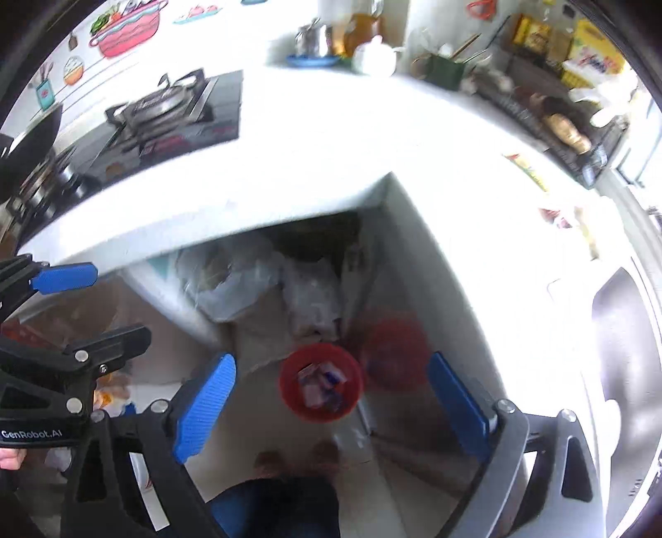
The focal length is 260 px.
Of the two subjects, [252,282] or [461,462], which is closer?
[461,462]

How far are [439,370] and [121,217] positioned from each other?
0.913 ft

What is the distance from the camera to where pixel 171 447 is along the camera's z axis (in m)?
0.05

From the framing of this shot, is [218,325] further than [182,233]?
Yes

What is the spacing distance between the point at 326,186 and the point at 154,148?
0.23m

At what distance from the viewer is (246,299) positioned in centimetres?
48.6

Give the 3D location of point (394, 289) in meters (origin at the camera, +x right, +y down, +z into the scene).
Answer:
(0.082, 0.009, 0.315)

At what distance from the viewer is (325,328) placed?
2.324ft

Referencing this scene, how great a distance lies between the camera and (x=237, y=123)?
24.0 cm

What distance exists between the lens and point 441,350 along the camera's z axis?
0.19 m

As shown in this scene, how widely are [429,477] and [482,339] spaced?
1.083ft

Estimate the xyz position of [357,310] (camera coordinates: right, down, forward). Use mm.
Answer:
(54, 55, 505)

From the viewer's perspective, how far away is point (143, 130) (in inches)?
9.77

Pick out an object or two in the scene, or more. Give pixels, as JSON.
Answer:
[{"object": "dark sink", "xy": [621, 344]}]

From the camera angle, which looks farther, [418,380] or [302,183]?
[418,380]

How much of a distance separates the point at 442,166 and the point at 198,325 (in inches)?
20.54

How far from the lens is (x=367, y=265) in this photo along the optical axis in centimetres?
36.4

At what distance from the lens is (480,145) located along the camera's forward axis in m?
0.26
